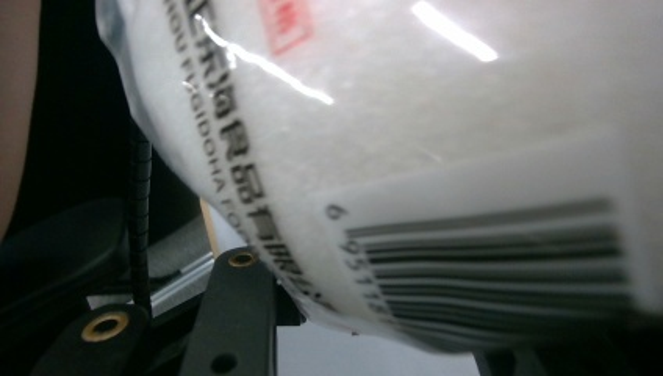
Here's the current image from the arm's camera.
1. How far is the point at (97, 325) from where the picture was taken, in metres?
Estimated at 0.06 metres.
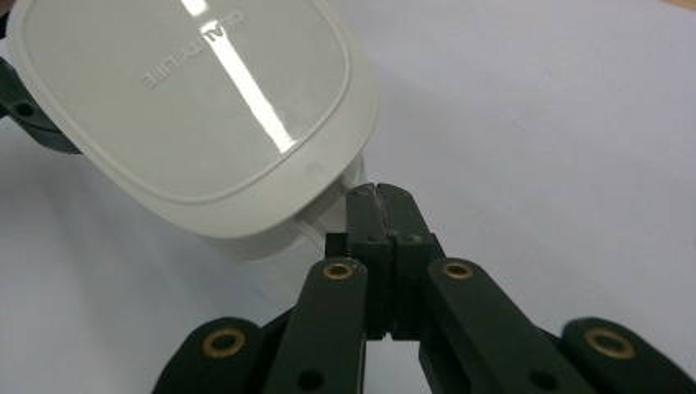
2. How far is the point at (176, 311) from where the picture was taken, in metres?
Estimated at 0.20 metres.
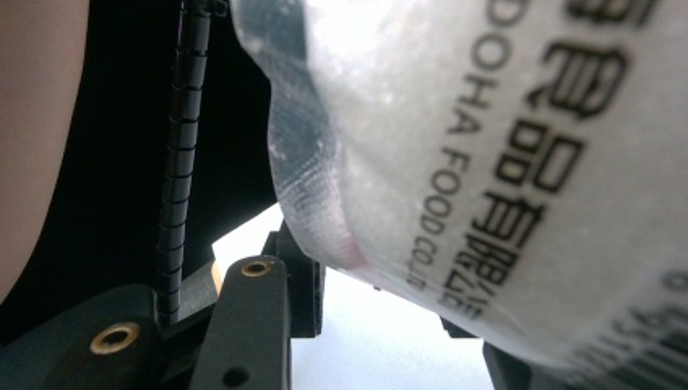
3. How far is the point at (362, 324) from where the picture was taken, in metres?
Estimated at 0.27 metres.
